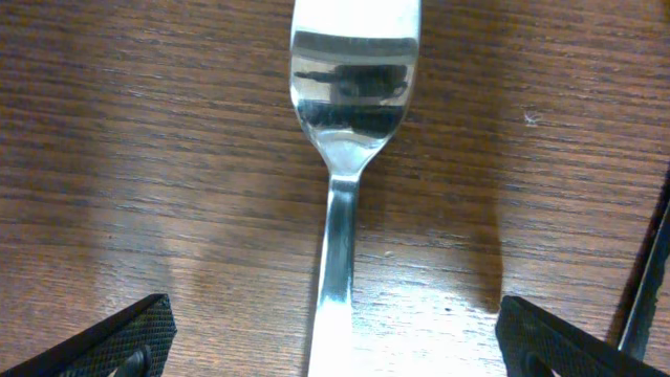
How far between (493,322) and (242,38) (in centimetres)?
10.8

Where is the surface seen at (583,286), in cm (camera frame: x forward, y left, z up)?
(10.0, -7.3, -2.9)

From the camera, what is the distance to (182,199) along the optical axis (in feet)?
0.315

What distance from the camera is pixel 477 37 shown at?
84mm

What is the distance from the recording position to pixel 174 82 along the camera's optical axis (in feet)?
0.290

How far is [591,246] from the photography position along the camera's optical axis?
97mm

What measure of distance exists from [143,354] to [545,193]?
4.41 inches

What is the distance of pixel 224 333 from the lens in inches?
4.18

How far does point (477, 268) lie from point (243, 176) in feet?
0.236

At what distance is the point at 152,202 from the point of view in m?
0.096

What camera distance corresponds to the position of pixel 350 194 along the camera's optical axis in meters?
0.089

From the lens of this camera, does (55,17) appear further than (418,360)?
No

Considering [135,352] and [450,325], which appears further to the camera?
[450,325]

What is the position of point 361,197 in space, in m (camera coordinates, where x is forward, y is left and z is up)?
(0.094, -0.007, -0.002)

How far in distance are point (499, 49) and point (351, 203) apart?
2.11 inches

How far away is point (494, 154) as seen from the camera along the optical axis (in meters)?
0.091

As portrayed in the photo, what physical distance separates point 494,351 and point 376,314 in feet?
0.127

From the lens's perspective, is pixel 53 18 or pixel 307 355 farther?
pixel 307 355

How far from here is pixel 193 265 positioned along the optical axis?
10.1 centimetres

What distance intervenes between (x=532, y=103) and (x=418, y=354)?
3.16 inches

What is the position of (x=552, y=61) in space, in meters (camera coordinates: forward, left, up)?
(0.085, -0.054, 0.032)
